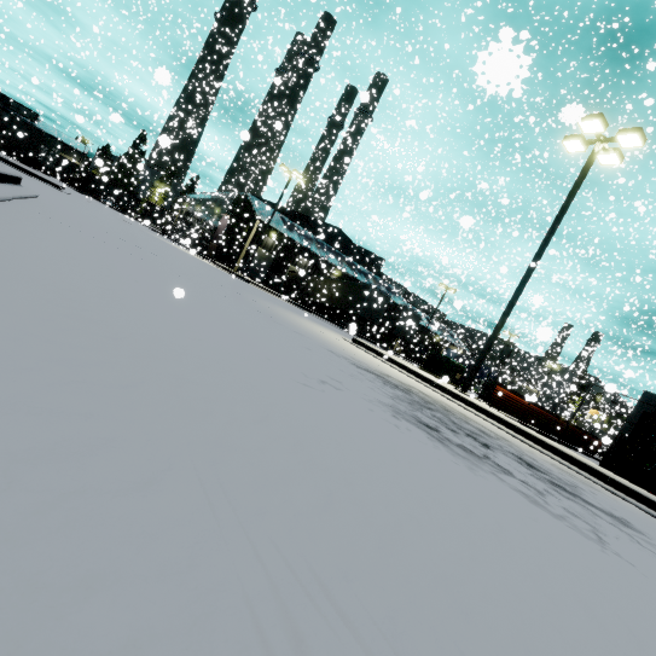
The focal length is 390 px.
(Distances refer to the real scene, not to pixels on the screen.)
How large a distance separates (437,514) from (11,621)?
169 cm

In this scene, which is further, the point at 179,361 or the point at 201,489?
the point at 179,361

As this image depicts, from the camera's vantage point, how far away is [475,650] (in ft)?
3.18

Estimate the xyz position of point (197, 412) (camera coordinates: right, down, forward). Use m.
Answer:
(-0.55, 0.36, 1.58)

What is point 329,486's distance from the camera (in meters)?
1.51

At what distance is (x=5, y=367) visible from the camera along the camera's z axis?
1.21m

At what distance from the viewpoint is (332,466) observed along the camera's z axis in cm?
174

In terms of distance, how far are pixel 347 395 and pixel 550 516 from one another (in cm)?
188

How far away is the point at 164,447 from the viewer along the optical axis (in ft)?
3.88

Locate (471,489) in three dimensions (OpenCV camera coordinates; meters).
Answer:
(0.97, 1.10, 2.57)

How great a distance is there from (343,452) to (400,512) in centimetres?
48

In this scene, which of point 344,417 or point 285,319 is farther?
point 285,319

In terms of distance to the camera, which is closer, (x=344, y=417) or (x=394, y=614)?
(x=394, y=614)

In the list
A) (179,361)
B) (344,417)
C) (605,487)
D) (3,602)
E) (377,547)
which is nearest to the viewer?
(3,602)

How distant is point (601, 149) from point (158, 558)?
1764 cm

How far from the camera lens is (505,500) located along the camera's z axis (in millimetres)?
2742

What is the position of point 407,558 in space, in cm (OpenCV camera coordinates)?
(27, 78, 127)

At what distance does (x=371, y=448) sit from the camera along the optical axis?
2.36 m

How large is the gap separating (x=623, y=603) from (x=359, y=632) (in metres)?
1.86

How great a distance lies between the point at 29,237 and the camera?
3624 millimetres

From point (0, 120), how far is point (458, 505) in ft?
352

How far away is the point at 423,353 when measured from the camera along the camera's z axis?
63.4m

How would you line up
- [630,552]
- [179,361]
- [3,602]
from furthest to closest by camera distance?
[630,552]
[179,361]
[3,602]
